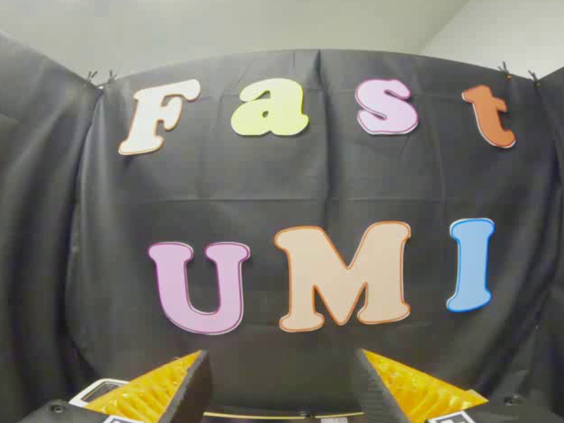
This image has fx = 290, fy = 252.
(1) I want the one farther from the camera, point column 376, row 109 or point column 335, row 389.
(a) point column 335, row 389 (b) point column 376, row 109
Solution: (b)
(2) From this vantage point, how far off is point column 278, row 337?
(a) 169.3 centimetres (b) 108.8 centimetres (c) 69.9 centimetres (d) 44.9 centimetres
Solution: (c)
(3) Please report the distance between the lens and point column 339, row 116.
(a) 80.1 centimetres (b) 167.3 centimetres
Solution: (a)
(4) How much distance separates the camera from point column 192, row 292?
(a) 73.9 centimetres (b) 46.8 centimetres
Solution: (a)
